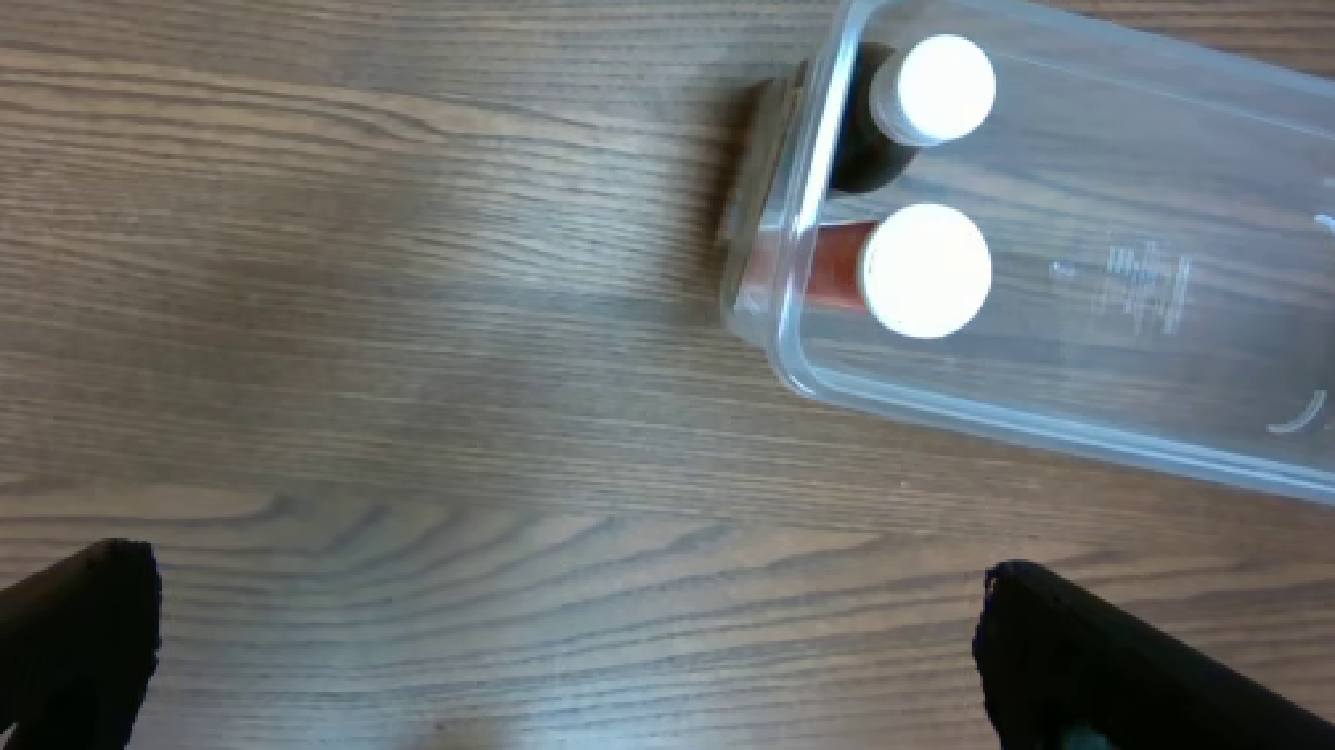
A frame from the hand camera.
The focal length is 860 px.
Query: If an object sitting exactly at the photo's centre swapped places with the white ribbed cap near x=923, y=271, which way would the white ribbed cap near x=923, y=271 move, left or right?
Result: left
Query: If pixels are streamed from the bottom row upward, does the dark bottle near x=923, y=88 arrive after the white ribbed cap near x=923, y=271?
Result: yes
